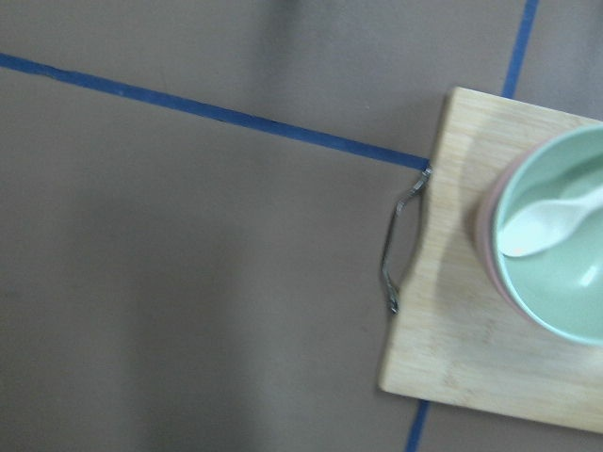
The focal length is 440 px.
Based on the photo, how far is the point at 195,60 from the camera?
13.21 inches

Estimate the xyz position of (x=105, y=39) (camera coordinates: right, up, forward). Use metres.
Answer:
(-0.151, 0.142, 0.332)

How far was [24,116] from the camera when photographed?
32.9 centimetres

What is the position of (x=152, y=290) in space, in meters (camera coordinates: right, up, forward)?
(-0.114, -0.050, 0.330)

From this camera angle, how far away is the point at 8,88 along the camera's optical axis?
0.33 meters

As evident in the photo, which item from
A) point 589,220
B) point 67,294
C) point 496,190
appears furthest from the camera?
point 67,294

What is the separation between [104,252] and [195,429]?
0.15 meters

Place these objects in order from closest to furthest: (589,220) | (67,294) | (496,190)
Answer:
(496,190) < (589,220) < (67,294)

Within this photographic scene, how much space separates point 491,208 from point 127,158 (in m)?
0.26

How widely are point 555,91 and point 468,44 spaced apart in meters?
0.08

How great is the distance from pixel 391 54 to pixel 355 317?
20.9 cm

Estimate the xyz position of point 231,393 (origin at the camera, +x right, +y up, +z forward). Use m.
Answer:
(-0.055, -0.130, 0.336)

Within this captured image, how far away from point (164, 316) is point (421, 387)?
0.20m

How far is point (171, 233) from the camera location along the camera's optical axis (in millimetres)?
329

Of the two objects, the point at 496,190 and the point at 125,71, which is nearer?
the point at 496,190

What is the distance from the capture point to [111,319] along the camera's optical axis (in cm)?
33.1

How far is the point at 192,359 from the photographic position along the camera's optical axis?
334 millimetres

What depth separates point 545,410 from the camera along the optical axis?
34.2 cm

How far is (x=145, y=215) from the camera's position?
328 mm

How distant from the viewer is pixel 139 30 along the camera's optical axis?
0.33 m

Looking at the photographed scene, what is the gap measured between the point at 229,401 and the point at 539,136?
0.31 m

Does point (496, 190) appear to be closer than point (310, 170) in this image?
Yes
